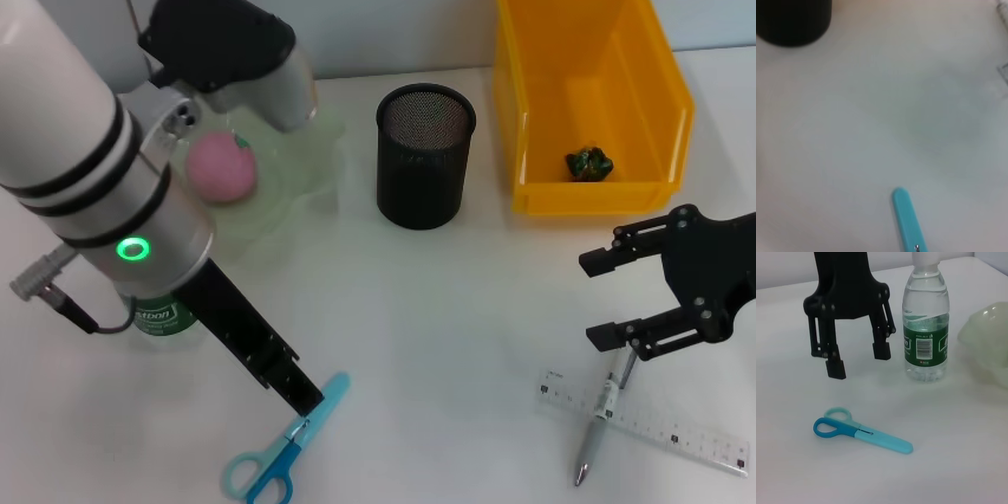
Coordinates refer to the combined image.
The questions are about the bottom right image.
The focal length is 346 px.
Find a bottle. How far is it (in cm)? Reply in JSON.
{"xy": [925, 315], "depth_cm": 42.5}
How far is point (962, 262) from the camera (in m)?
0.876
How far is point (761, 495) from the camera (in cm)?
35.1
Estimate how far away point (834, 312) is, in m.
0.343
